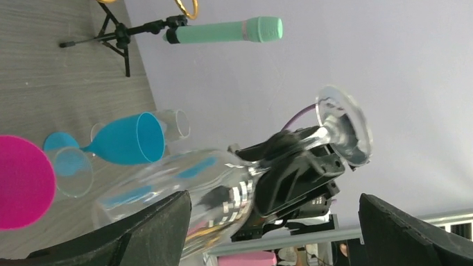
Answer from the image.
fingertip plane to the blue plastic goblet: 22.9cm
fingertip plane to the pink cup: 9.3cm
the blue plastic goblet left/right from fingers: left: 22.5cm
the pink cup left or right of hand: left
